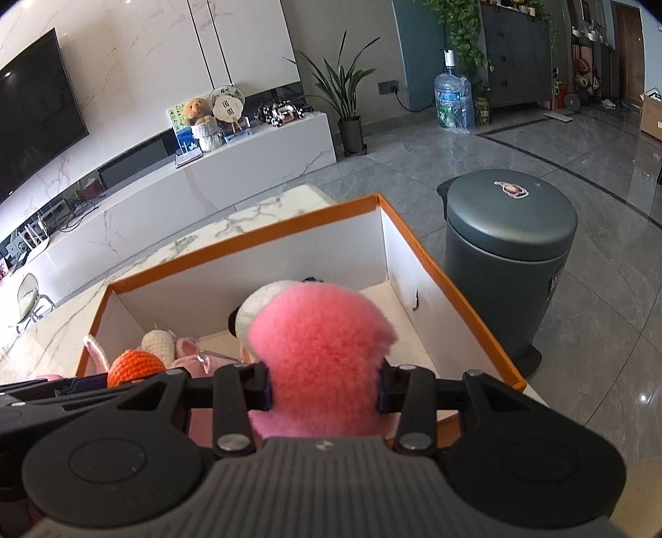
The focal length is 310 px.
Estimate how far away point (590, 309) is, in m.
0.64
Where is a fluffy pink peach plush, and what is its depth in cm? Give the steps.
Location: (320, 339)
Edge pixels: (261, 360), (381, 359)
Apparent span = √((381 − 261)² + (360 − 359)²) = 120 px
Actual span ≈ 4.5 cm
Distance from the camera = focal length × actual span / apparent span = 310 × 4.5 / 120 = 11.6 cm
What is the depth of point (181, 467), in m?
0.04
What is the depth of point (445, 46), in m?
1.66
